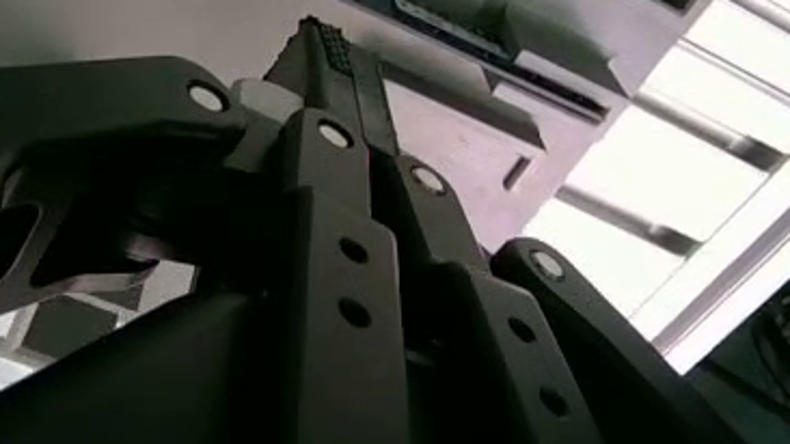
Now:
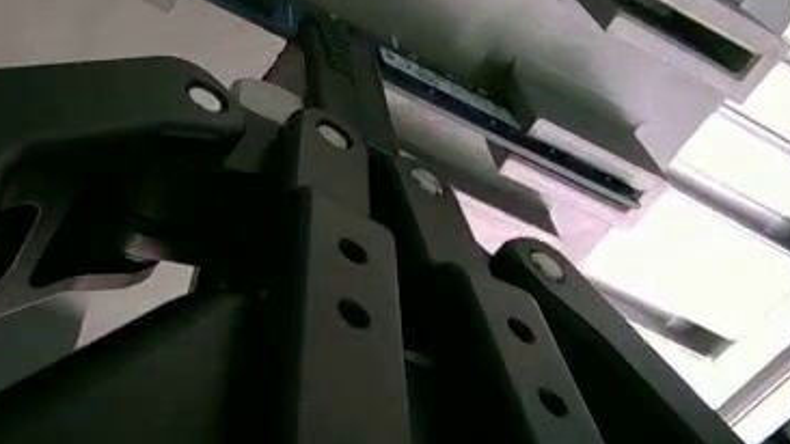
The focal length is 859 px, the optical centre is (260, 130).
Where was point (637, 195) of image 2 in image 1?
[605, 111]
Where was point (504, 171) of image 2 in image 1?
[496, 93]
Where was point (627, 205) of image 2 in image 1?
[596, 120]
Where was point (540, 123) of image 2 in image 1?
[525, 54]
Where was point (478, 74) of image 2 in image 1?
[476, 17]
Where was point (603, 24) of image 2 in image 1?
out of view
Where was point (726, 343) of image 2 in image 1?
[697, 245]
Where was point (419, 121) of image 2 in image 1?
[425, 55]
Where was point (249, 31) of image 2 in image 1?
out of view
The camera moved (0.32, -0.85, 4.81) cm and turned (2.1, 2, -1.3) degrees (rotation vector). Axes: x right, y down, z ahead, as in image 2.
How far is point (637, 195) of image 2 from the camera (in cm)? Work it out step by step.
In image 1: (605, 111)
Lens distortion: small
With the camera's turn undone = (605, 111) rotated by (-2.1, -2, 1.3) degrees = (571, 150)
Shift in x = 571 − 637 = -66 px
Pixels from centre = 571 − 260 = 311 px
Depth = (focal length × move right − pixels from centre × move ahead) ÷ shift = (859 × 0.32 − 311 × 4.81) ÷ (-66) = (274.88 − 1495.91) ÷ (-66) = -1221.03 ÷ (-66) = 18.5 cm
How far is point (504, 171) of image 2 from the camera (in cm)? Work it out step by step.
In image 1: (496, 93)
Lens distortion: small
With the camera's turn undone = (496, 93) rotated by (-2.1, -2, 1.3) degrees = (464, 130)
Shift in y = 130 − 171 = -41 px
Pixels from centre = 130 − 130 = 0 px
Depth = (focal length × move down − pixels from centre × move ahead) ÷ shift = (859 × (-0.85) − 0 × 4.81) ÷ (-41) = (-730.15 − 0) ÷ (-41) = -730.15 ÷ (-41) = 17.8 cm
